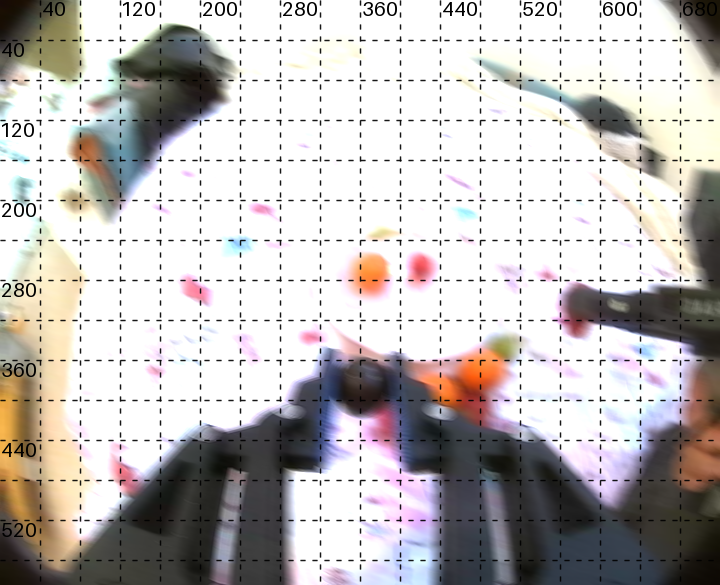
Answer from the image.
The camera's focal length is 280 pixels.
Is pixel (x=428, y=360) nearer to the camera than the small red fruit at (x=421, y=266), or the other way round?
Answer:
Pixel (x=428, y=360).
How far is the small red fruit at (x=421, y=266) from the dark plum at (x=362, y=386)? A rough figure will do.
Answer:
About 225 mm.
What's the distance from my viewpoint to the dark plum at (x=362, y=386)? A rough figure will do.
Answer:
About 102 mm.
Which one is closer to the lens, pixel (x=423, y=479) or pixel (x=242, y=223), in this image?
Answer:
Pixel (x=423, y=479).
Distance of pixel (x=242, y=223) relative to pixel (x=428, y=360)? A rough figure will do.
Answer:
About 279 mm.
